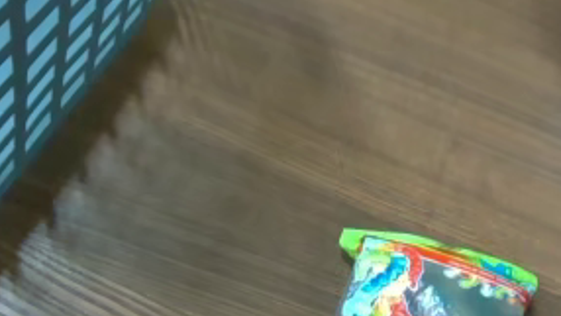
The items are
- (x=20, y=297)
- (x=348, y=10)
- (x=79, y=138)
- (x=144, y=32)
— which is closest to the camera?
(x=20, y=297)

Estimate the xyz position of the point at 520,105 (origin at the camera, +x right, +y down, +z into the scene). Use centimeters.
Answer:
(21.5, -4.7, 55.2)

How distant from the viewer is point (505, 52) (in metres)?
0.586

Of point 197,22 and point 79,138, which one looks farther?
point 197,22

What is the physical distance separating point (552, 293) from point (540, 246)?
0.038 m

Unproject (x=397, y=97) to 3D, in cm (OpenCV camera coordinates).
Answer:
(9.8, -5.1, 52.6)

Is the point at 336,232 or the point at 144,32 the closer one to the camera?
the point at 336,232

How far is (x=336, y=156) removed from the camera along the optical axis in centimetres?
47.9

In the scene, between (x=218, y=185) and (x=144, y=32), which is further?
(x=144, y=32)

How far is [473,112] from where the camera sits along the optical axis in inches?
21.05

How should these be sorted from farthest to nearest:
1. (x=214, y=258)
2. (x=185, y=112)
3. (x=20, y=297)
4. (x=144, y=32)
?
(x=144, y=32) → (x=185, y=112) → (x=214, y=258) → (x=20, y=297)

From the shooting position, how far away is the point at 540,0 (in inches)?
25.32

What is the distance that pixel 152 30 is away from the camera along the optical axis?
0.507 m

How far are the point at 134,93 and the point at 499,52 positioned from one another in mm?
334

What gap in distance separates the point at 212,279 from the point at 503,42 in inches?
14.49

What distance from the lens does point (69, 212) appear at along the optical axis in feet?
1.350

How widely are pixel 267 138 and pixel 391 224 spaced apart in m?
0.110

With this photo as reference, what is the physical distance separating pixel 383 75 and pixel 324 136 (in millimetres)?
90

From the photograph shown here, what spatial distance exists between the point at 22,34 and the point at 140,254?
0.167m

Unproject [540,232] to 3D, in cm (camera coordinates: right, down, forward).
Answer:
(20.3, 5.8, 48.0)

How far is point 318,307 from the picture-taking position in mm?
410

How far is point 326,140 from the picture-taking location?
485 mm

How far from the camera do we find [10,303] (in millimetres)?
375
